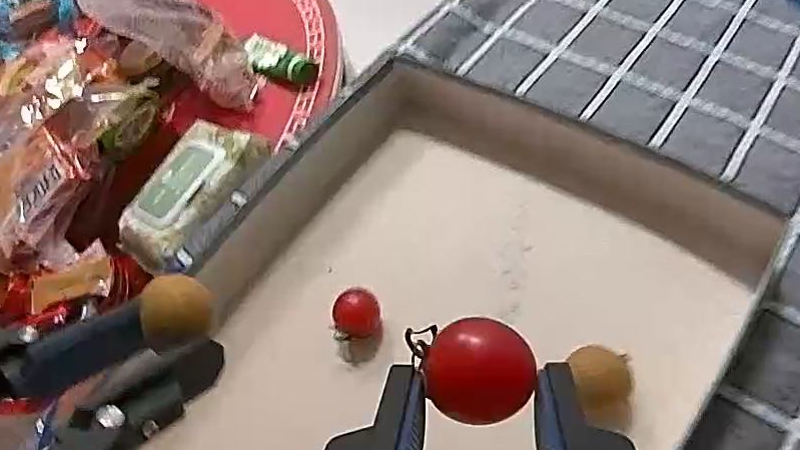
Toward the red cherry tomato at (477, 362), the tray at (449, 194) must move in the image in this vertical direction: down.
toward the tray at (449, 194), the camera-relative depth direction for the red cherry tomato at (477, 362): farther
